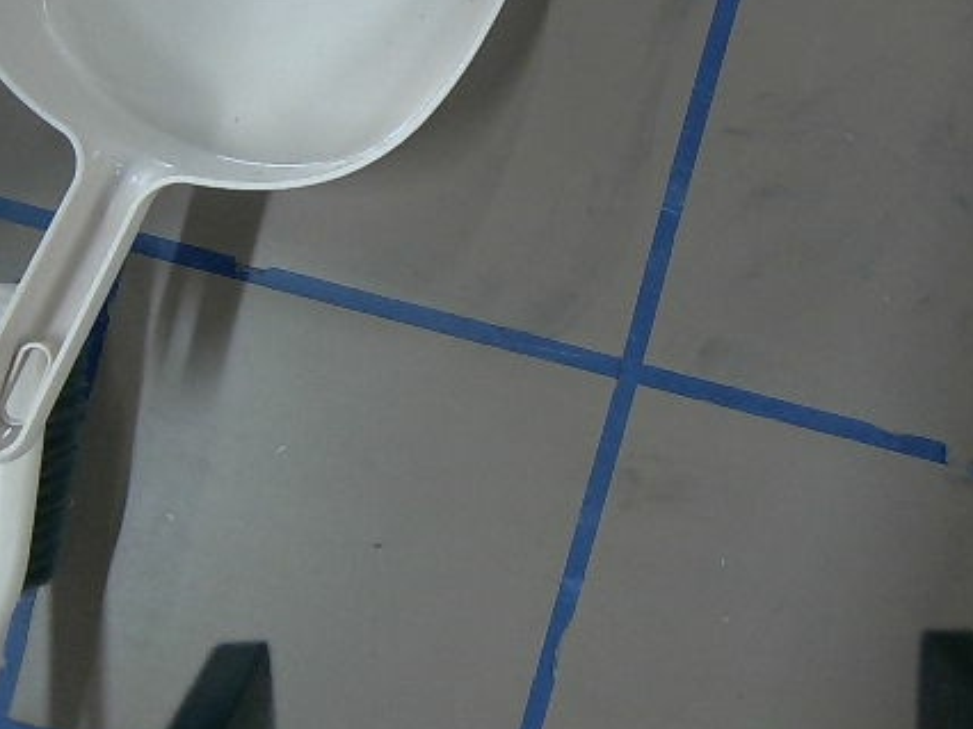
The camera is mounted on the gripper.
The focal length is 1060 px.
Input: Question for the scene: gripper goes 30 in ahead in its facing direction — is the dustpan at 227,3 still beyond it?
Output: No
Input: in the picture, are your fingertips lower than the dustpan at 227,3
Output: Yes
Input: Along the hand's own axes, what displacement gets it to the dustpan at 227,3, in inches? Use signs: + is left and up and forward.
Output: +5.7, +6.0, +13.3
